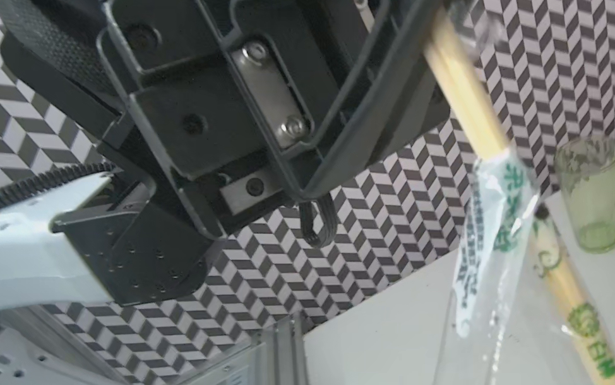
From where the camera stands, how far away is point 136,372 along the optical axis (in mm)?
750

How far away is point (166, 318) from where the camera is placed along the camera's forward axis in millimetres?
715

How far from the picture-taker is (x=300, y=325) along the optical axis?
27.91 inches

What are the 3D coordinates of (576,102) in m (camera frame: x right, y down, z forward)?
(0.447, -0.142, 0.626)

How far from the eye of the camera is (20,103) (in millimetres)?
589

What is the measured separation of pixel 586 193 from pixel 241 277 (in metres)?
0.516

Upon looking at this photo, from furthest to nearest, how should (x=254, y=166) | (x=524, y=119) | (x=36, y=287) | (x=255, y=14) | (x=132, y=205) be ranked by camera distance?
(x=524, y=119), (x=36, y=287), (x=132, y=205), (x=254, y=166), (x=255, y=14)

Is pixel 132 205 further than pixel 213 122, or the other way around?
pixel 132 205

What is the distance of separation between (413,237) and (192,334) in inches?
15.15

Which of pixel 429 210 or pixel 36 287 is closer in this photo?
pixel 36 287

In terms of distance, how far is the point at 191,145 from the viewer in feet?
0.433

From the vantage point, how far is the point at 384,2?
0.083m

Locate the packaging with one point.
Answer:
[483, 260]

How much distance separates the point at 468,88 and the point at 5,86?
0.617 m

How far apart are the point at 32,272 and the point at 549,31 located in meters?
0.651

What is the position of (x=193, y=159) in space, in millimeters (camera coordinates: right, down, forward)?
(-30, -8, 132)

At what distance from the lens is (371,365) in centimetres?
57.4

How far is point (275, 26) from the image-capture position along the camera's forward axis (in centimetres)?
11.8
